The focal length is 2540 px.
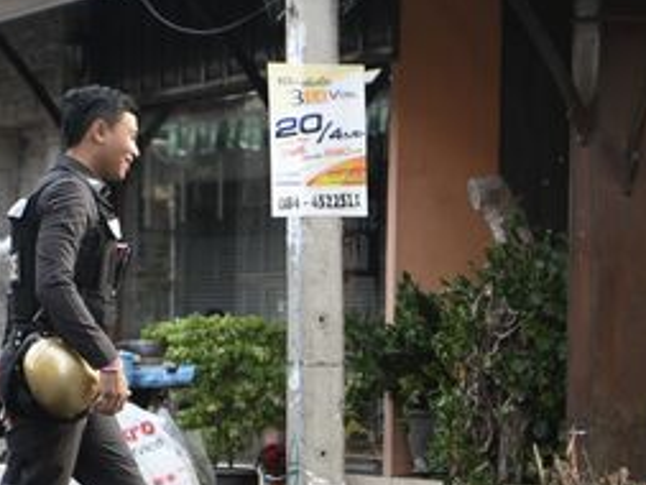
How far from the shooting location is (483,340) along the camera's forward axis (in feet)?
45.0

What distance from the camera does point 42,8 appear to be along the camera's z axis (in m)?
17.1

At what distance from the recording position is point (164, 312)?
63.1 ft

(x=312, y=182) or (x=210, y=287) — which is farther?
(x=210, y=287)

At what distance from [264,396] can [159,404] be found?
2.85 metres

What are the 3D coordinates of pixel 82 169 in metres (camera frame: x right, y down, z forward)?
(-0.79, -0.24, 8.51)

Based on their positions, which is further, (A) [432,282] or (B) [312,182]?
(A) [432,282]

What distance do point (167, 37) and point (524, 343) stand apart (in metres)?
6.12

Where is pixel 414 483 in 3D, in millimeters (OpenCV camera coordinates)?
(545, 1434, 15056)

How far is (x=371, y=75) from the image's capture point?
52.0 feet

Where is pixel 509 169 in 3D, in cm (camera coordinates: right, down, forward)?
(112, -44, 1522)

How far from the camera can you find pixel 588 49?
12.6 m

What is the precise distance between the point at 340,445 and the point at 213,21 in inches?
239

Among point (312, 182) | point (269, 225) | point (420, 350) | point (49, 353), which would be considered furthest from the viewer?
point (269, 225)

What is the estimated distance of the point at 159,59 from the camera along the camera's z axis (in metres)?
18.9

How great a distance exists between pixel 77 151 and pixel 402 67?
23.5 ft

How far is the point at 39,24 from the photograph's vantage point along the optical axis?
20.5 meters

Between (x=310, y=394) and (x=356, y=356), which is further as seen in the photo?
(x=356, y=356)

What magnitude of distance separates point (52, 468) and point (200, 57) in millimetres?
10188

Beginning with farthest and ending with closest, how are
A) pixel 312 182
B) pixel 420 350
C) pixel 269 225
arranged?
pixel 269 225, pixel 420 350, pixel 312 182

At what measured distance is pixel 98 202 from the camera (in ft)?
27.8

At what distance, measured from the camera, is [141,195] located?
19.6 meters

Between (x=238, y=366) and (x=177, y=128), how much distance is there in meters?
3.50
